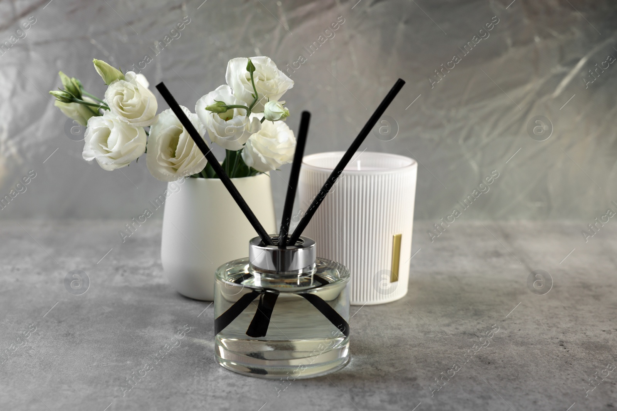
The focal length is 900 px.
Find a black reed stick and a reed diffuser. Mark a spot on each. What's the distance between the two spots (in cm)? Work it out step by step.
Black reed stick: pixel (346, 160), depth ≈ 56.5 cm
Reed diffuser: pixel (282, 283), depth ≈ 56.4 cm
Offset in the image plane ≈ 8.7 cm
Depth offset = 56.5 − 56.4 = 0.1 cm
Distance = √(offset in the image plane² + depth offset²) = √(8.7² + 0.1²) = 8.7 cm
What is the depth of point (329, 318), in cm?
57.0
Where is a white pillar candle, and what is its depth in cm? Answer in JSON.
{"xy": [364, 219], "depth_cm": 67.1}
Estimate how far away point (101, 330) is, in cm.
64.4
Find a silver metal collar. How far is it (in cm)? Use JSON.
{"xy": [282, 256], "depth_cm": 56.1}
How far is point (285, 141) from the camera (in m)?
0.652
